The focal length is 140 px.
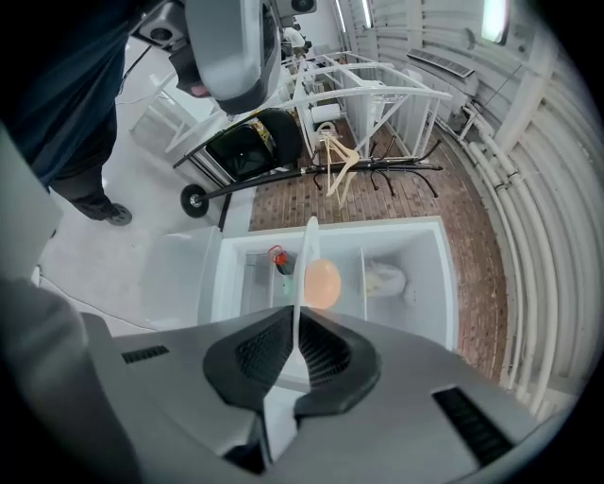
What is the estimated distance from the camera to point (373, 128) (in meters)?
0.817

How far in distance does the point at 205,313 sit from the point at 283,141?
1130 millimetres

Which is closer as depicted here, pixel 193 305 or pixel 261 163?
pixel 193 305

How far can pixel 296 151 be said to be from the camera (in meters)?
1.038

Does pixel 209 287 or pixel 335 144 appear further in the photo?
pixel 335 144

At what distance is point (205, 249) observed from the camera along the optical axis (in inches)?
18.92

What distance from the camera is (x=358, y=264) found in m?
0.791

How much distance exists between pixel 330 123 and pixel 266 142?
60.9cm

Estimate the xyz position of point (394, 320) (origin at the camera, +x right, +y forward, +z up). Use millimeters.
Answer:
(476, 593, -420)

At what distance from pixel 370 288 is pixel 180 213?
4.461 ft

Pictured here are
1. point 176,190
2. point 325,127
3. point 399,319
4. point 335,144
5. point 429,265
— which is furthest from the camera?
point 325,127

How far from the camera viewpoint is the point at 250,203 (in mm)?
1352

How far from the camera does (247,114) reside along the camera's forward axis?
0.701 m

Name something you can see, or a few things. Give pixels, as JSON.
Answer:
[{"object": "egg", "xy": [322, 284]}, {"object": "plate", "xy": [304, 266]}]

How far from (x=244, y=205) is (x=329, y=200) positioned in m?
0.828

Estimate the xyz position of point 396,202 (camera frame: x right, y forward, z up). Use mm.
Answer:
(762, 1004, 287)

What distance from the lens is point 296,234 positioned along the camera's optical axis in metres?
0.481

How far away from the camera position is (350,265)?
80.3 cm
